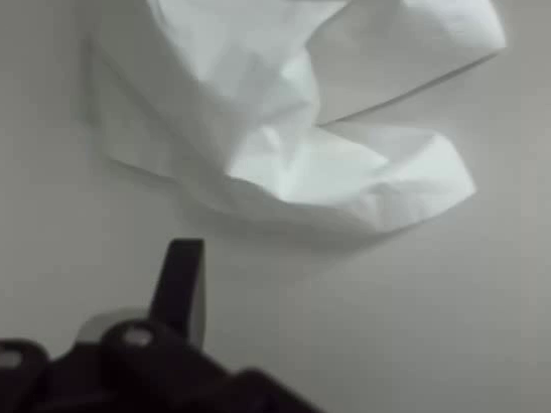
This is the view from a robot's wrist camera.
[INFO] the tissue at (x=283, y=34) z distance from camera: 0.32 m
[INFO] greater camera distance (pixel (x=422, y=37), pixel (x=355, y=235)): Pixel (x=355, y=235)
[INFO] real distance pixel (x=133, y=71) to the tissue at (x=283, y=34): 0.07 m
